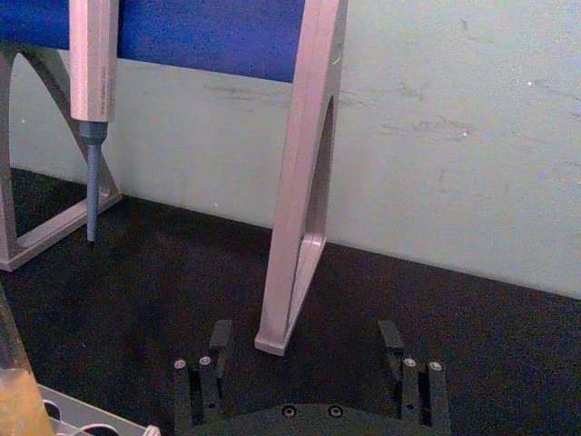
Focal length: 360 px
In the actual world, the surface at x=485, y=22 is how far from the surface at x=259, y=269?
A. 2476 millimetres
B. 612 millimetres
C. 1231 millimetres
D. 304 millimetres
D
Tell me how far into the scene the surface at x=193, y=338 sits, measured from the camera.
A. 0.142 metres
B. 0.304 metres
B
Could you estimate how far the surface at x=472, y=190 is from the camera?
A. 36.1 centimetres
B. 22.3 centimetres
A
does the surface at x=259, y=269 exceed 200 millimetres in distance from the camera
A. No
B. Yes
B
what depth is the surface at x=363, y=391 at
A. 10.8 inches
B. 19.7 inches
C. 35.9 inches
A
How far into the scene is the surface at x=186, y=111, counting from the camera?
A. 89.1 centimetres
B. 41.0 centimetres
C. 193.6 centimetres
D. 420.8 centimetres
B
